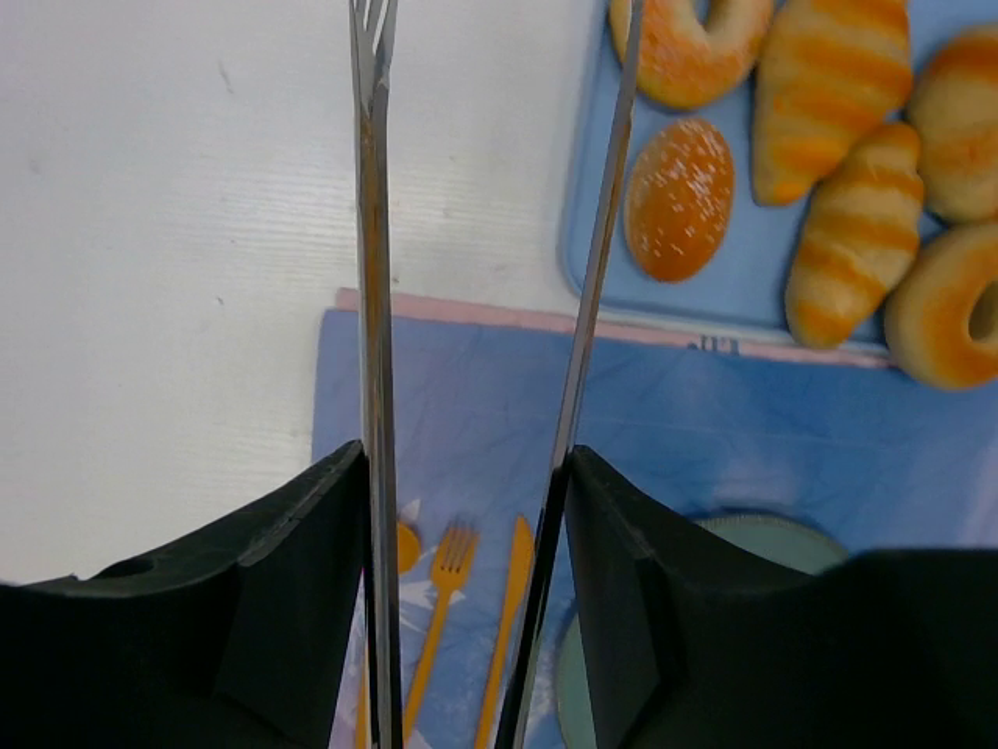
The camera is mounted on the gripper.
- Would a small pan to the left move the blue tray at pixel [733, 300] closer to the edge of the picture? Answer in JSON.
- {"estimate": "yes"}
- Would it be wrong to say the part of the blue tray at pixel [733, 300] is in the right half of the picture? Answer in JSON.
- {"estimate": "no"}
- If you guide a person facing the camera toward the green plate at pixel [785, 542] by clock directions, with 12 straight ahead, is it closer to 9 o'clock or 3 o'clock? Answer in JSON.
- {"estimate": "9 o'clock"}
